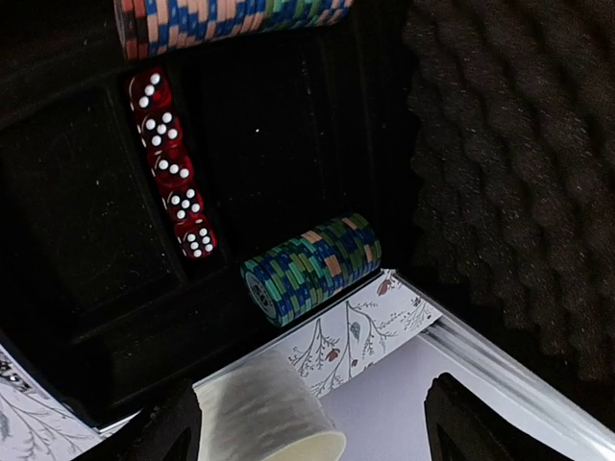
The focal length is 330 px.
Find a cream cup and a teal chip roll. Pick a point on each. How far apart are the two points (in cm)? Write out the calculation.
Cream cup: pixel (264, 414), depth ≈ 14.2 cm
Teal chip roll: pixel (312, 267), depth ≈ 15.9 cm
Offset in the image plane ≈ 7.6 cm
Depth offset = 15.9 − 14.2 = 1.7 cm
Straight-line distance = √(offset in the image plane² + depth offset²) = √(7.6² + 1.7²) = 7.8 cm
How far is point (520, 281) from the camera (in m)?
0.123
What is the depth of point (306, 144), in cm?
16.4
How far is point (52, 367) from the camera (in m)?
0.105
